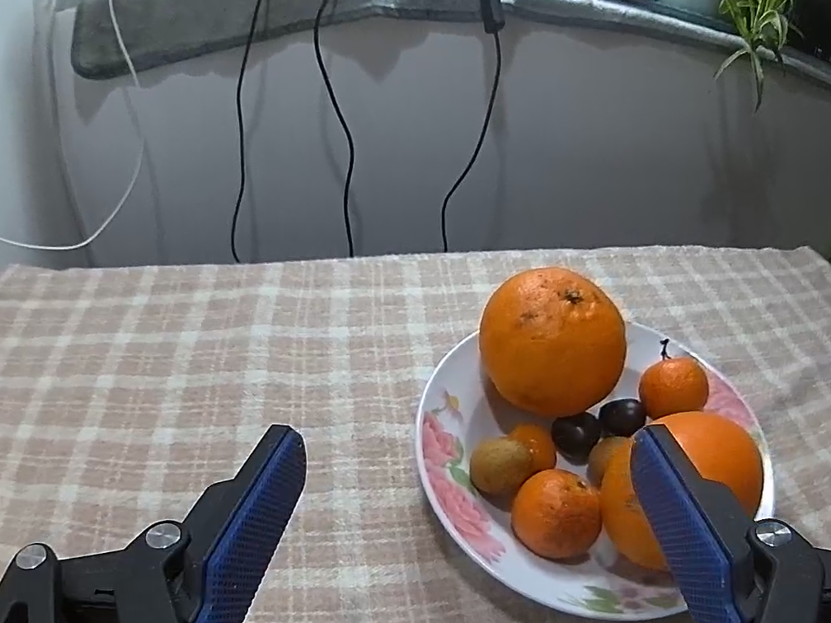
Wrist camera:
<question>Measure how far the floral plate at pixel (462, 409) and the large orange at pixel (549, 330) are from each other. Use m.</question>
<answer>0.058 m.</answer>
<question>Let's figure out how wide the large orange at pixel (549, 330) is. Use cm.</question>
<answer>6.8 cm.</answer>
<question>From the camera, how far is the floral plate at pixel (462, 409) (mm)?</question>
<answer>240 mm.</answer>
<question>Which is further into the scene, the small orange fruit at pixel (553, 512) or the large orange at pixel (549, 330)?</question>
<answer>The large orange.</answer>
